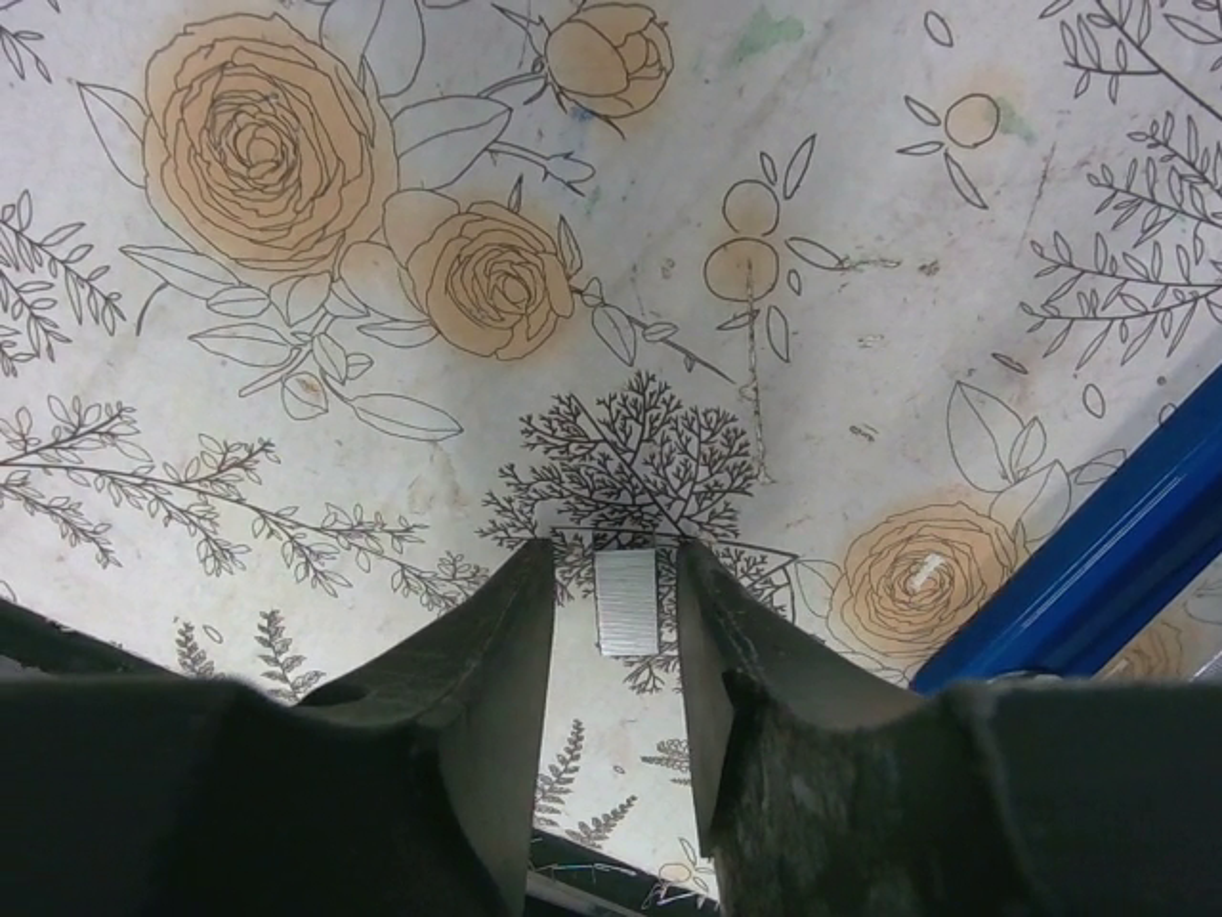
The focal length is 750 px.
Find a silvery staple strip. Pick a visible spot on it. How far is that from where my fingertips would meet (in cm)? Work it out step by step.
Where the fingertips would meet: pixel (614, 560), depth ≈ 14.9 cm
Silvery staple strip: pixel (625, 574), depth ≈ 15.3 cm
Ahead = object depth - fingertip depth = 15.3 - 14.9 = 0.4 cm
Right of the fingertips ≈ 0.2 cm
Down from the fingertips ≈ 0.3 cm
Distance = √(ahead² + right² + down²) = √(0.4² + 0.2² + 0.3²) = 0.5 cm
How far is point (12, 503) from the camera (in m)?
0.147
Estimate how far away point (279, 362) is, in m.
0.134
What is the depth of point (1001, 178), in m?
0.121
